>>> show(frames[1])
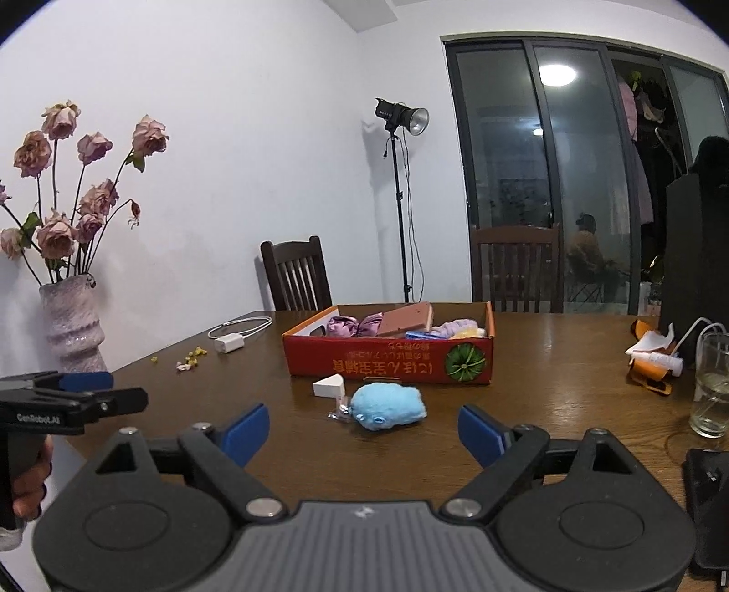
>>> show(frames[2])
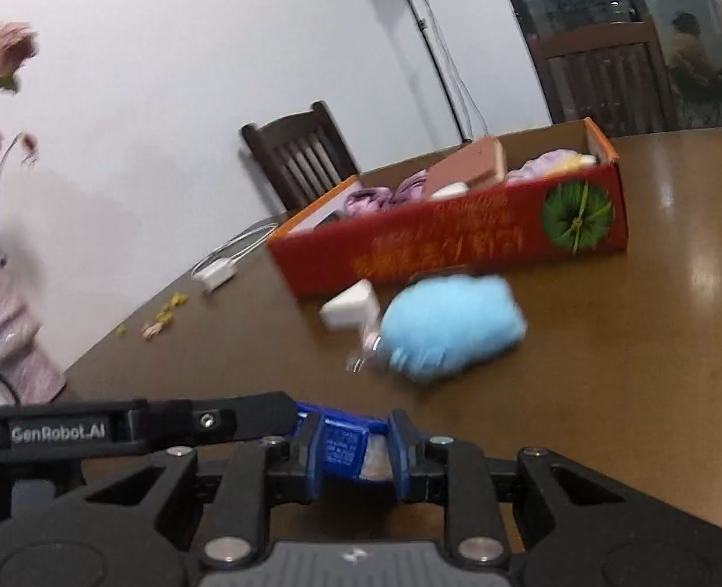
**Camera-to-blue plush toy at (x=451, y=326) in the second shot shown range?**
9.3 inches

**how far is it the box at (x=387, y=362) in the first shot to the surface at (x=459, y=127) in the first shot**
80.1 inches

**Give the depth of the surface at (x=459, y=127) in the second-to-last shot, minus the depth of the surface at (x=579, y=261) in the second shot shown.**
62.2 inches

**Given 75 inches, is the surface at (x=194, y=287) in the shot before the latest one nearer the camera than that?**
yes

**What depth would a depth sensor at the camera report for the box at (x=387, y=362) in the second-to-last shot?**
19.5 inches

